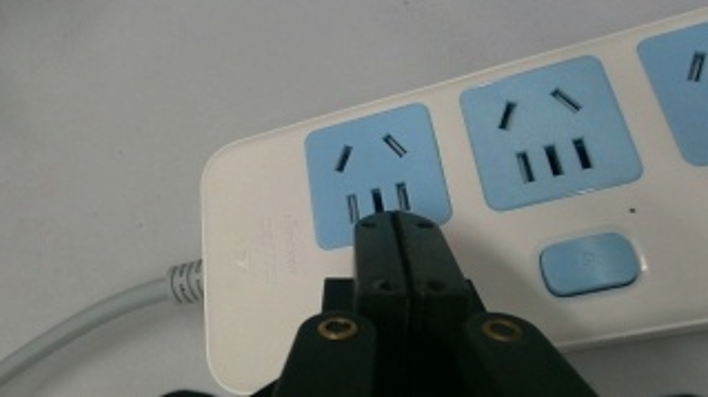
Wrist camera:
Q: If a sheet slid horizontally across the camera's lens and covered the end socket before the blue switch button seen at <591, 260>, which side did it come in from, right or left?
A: left
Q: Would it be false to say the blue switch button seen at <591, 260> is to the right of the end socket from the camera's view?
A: no
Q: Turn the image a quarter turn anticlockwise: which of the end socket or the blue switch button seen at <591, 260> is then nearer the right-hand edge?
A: the blue switch button
